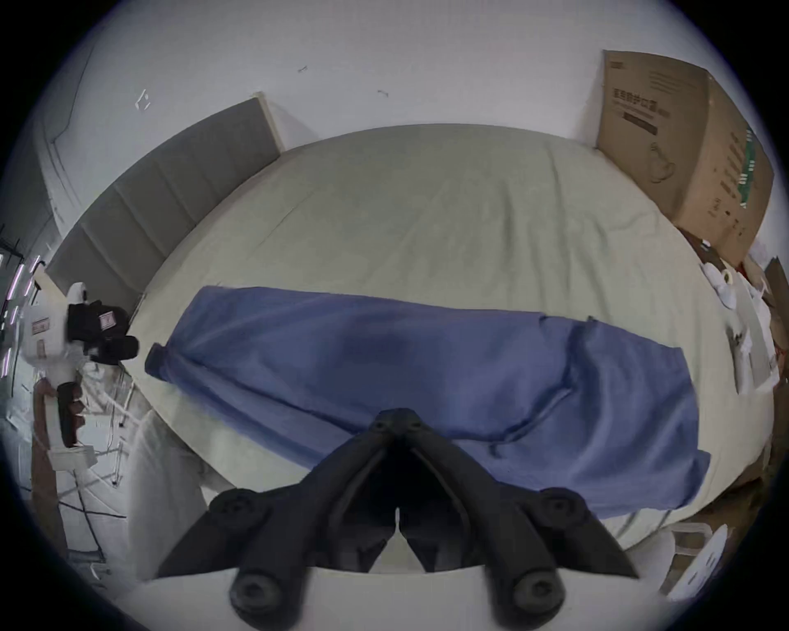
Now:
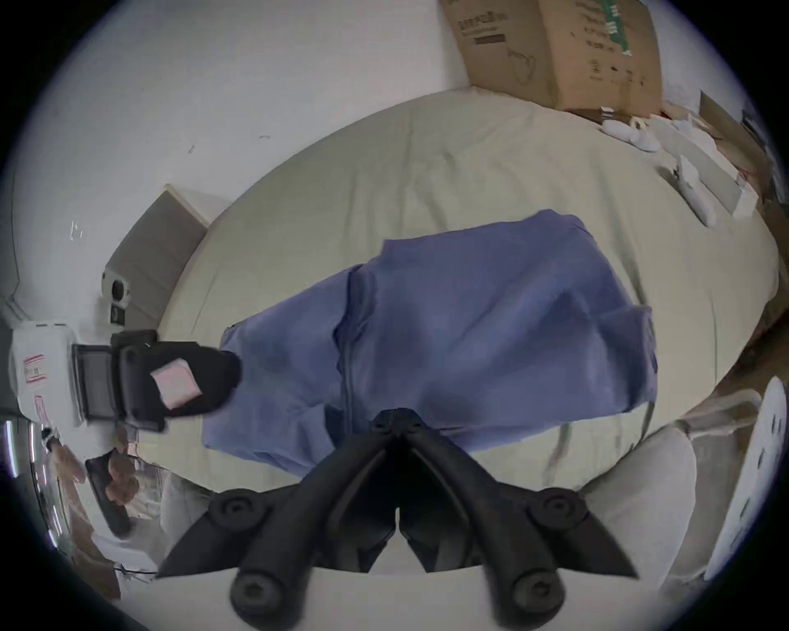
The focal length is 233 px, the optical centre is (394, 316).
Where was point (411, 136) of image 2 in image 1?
[557, 180]
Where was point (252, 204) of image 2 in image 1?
[352, 154]
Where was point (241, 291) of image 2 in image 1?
[342, 249]
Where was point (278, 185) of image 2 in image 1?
[390, 148]
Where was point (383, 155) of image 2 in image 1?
[531, 185]
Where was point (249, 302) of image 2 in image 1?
[356, 270]
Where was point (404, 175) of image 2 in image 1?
[561, 225]
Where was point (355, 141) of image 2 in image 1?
[489, 147]
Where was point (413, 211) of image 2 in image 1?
[577, 275]
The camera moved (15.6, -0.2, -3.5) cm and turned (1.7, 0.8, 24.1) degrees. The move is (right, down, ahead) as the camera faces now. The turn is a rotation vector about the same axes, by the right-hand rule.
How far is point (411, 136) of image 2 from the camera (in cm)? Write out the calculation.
In image 1: (557, 180)
Lens distortion: too large to triangulate
Depth ≈ 40.6 cm
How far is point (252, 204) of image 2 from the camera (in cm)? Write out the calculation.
In image 1: (352, 154)
Lens distortion: too large to triangulate
Depth ≈ 63.3 cm
